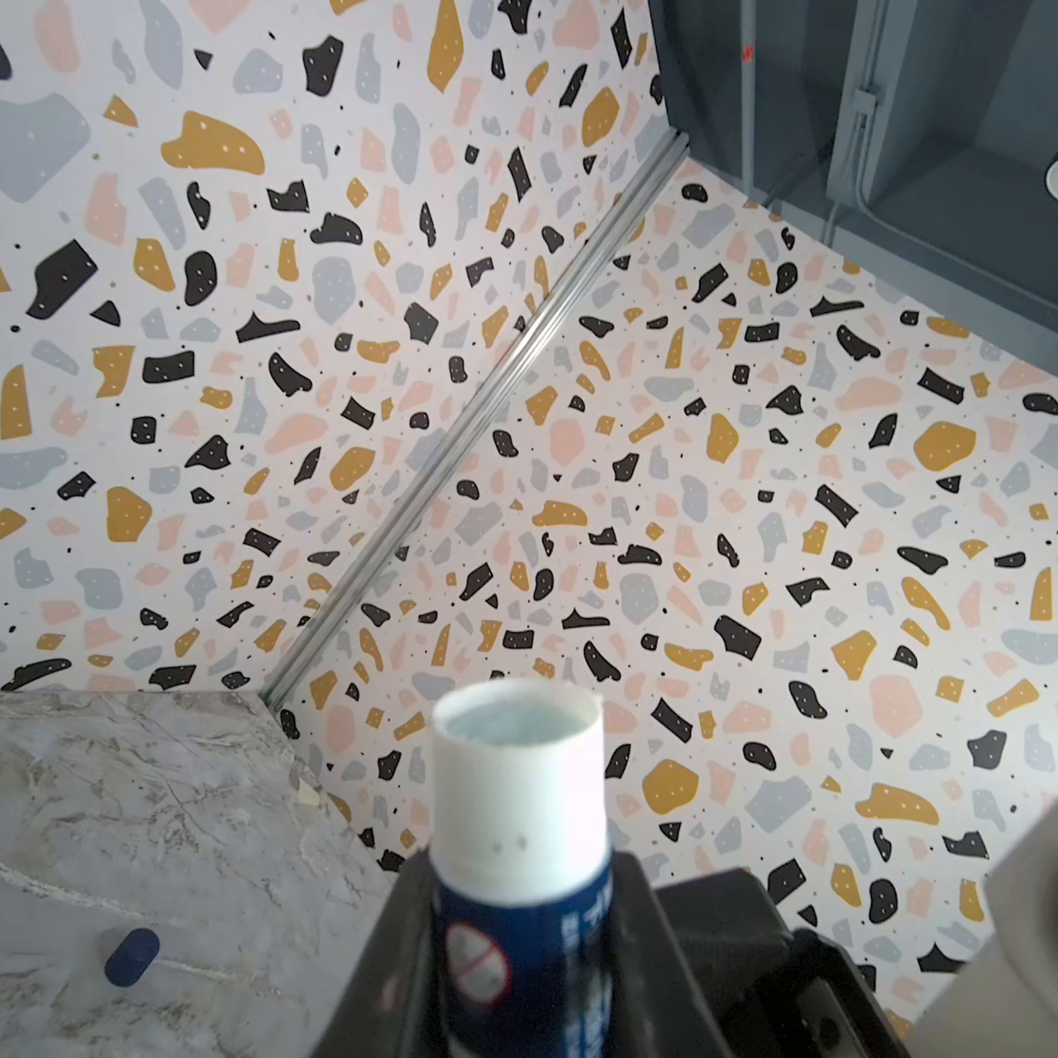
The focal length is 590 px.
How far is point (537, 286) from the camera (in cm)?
80.3
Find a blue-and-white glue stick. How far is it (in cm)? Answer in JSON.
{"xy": [520, 850], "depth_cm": 7.3}
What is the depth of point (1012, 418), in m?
0.68
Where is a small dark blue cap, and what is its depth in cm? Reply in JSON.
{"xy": [132, 957], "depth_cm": 42.1}
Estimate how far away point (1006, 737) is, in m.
0.62
